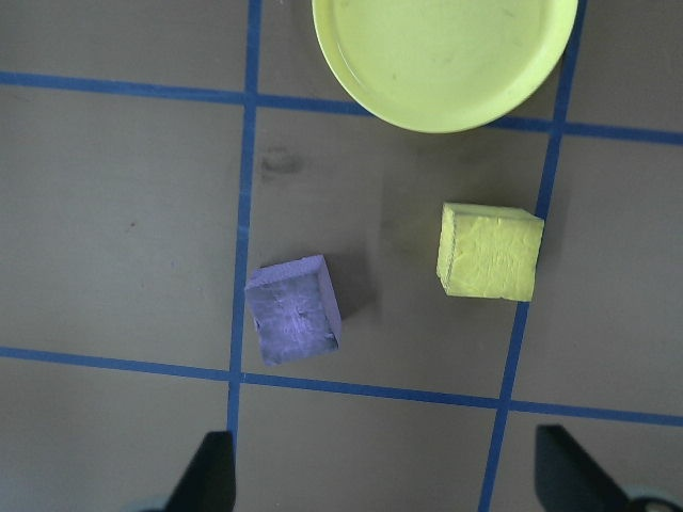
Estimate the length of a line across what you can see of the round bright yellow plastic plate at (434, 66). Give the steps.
True size ≈ 15.9 cm
Edges: (330, 66), (553, 66)
Size in the image = 553 − 330 = 223 px
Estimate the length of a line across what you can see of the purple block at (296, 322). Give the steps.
True size ≈ 7.6 cm
Edges: (282, 264), (305, 356)
Size in the image = √((305 − 282)² + (356 − 264)²) = 95 px
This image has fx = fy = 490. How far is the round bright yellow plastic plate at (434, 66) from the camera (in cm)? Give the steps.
Distance from the camera = focal length × true size ÷ size in the image = 490 × 15.9 ÷ 223 = 34.9 cm
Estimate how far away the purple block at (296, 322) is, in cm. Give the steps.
Distance from the camera = focal length × true size ÷ size in the image = 490 × 7.6 ÷ 95 = 39.2 cm
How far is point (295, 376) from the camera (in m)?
0.44
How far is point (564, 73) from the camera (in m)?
0.37
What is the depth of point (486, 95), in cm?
36.6
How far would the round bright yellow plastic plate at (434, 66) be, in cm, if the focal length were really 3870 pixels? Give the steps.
Distance from the camera = focal length × true size ÷ size in the image = 3870 × 15.9 ÷ 223 = 275.9 cm
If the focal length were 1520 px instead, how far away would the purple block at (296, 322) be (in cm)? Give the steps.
Distance from the camera = focal length × true size ÷ size in the image = 1520 × 7.6 ÷ 95 = 121.6 cm
